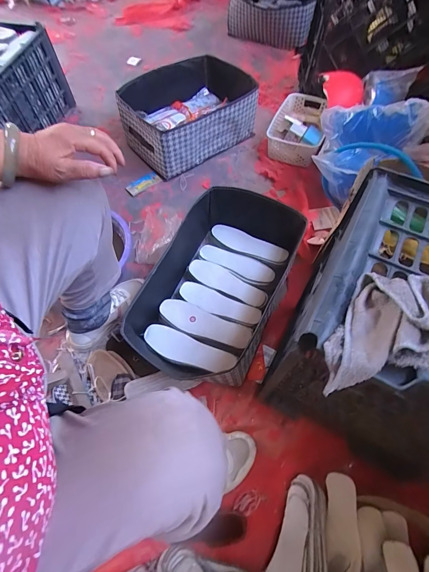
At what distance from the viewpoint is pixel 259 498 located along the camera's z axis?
2.013 feet

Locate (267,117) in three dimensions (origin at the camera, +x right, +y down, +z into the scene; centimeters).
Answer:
(21.7, -69.1, 120.9)

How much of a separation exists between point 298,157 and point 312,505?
1021 mm

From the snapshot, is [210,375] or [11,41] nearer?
[210,375]

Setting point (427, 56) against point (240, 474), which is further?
point (427, 56)

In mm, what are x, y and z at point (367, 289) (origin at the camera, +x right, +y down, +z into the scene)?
(161, 4, 308)

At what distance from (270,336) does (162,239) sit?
43.9 centimetres

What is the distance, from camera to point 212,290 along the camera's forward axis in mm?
795

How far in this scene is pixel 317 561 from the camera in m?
0.53

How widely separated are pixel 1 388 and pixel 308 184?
1.08 meters

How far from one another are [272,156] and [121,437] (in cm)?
107.4

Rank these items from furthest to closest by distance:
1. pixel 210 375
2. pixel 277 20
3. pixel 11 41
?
pixel 277 20 > pixel 11 41 > pixel 210 375

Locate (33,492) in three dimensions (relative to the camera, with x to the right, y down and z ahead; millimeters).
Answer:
(-128, 146, 208)

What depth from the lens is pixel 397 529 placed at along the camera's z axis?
56.2cm

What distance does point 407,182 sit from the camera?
1.246 ft

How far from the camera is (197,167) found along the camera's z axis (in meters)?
1.08

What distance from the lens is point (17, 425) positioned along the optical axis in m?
0.21

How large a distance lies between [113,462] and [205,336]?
466mm

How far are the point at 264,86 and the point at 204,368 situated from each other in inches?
51.33

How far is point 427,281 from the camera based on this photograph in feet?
0.94

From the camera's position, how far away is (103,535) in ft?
0.78

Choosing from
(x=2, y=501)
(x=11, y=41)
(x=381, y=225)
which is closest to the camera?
(x=2, y=501)
